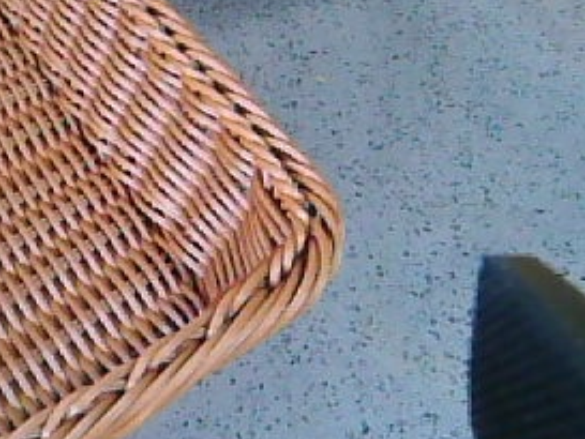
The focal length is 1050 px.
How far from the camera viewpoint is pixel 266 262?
29.9cm

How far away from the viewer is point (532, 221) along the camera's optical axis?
0.376m

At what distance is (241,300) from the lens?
0.287 m

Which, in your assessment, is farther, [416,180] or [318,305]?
[416,180]

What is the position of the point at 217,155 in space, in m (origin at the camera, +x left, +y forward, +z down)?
(0.024, 0.335, -0.020)

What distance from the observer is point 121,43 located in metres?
0.365

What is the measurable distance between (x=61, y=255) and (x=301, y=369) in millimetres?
89

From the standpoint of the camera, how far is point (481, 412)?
0.120 metres

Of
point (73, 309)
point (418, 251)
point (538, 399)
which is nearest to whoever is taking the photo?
point (538, 399)

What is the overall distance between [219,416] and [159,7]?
0.135m

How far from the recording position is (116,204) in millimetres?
368

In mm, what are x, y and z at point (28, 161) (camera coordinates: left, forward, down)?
(96, 382, -21)

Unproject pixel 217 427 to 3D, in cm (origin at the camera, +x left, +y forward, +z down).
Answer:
(2.3, 33.6, 6.3)

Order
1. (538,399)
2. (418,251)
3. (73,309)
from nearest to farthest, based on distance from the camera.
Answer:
1. (538,399)
2. (73,309)
3. (418,251)

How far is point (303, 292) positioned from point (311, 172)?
0.040m

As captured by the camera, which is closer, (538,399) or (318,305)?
(538,399)

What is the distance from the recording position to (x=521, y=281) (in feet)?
0.360

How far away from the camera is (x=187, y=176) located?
348 mm

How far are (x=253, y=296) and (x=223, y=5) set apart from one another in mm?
195

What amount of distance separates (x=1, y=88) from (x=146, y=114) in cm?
7.9

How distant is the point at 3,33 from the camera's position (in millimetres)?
422

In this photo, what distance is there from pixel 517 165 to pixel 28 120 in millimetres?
183

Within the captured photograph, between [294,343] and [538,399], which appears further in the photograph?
[294,343]
